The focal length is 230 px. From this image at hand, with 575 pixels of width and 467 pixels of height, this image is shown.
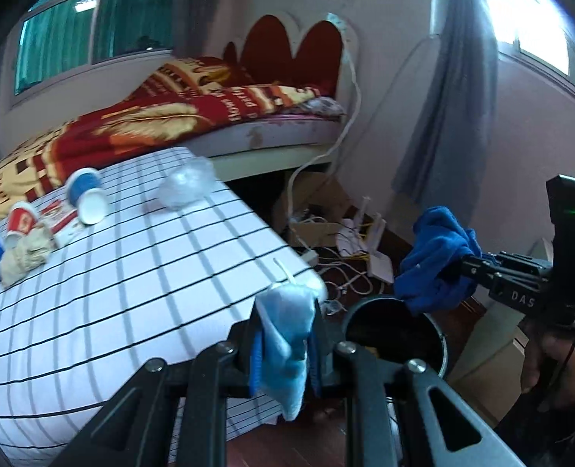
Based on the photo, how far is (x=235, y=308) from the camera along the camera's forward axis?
0.181 m

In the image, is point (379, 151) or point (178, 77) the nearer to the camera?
point (379, 151)

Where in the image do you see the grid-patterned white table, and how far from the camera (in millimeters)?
(140,282), 190 millimeters

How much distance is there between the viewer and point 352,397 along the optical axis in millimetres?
52

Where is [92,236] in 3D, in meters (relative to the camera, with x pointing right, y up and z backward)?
(-0.266, 0.000, -0.234)

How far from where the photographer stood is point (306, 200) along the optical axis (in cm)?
108.7

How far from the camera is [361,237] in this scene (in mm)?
984

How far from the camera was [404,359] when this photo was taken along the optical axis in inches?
18.72

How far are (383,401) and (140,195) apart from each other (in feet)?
1.299

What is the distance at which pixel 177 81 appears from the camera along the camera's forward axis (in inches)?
42.77

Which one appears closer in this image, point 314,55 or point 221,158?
point 221,158

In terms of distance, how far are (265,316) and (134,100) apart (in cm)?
114.3

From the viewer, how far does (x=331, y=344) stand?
79 mm

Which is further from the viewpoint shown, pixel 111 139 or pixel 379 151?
pixel 379 151

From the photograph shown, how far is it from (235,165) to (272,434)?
2.608 ft

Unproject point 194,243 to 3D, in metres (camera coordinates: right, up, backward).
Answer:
(-0.102, -0.010, -0.241)

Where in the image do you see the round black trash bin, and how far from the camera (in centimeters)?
(437, 333), 38.6 centimeters

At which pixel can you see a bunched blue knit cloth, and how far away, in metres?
(436,266), 0.166 metres

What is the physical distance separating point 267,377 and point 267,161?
80.1 centimetres

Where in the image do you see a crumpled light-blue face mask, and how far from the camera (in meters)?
[288, 338], 0.097 meters

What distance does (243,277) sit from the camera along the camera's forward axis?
208 mm
